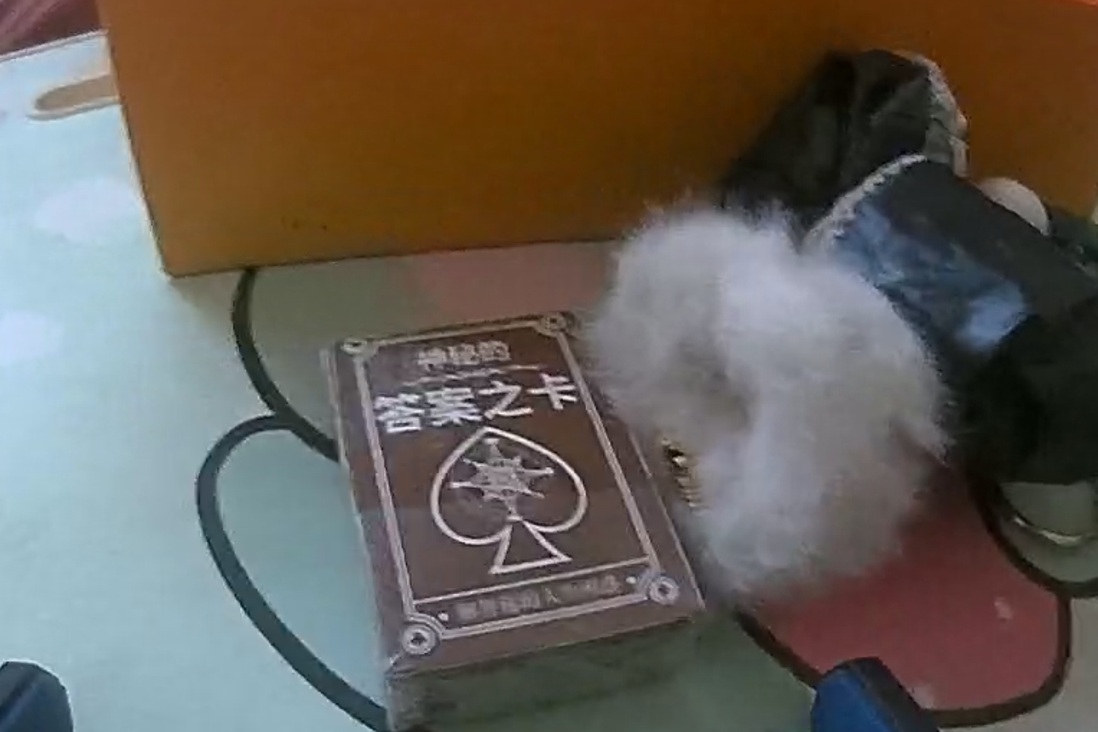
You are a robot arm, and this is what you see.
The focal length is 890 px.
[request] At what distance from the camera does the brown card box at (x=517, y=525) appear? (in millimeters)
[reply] Close to 108 mm.
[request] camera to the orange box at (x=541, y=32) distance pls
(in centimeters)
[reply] Roughly 14.2 cm.
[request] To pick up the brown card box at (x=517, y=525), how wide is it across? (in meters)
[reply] roughly 0.037 m
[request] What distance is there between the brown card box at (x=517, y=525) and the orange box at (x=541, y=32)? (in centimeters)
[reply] About 8.7 cm, straight-line.
